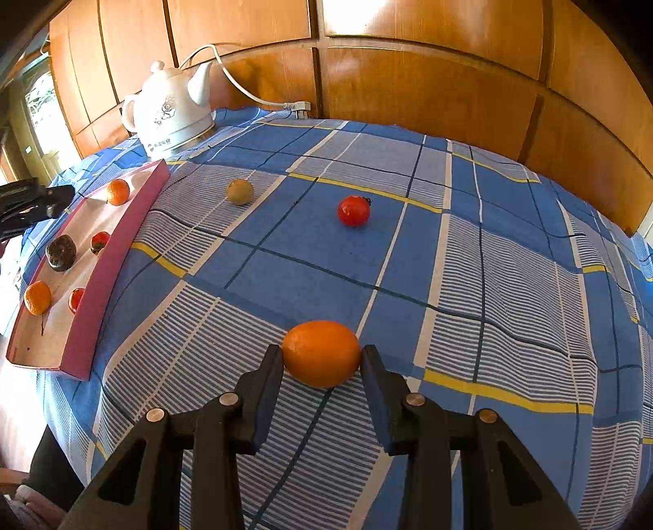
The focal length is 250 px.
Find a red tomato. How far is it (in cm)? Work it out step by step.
Pixel: (352, 208)
Opposite edges: (337, 210), (370, 212)
Size in the image = sqrt((370 - 337)**2 + (212 - 210)**2) = 33 px
Real size ~ 2.6 cm
Depth = focal length * real size / size in the image = 250 * 2.6 / 33 = 19.7 cm
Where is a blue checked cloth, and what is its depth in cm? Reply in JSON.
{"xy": [488, 285], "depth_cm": 15.9}
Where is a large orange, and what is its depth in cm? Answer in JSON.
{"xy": [118, 188], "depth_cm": 24.0}
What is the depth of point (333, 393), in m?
0.124
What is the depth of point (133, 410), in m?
0.107
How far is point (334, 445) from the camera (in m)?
0.106
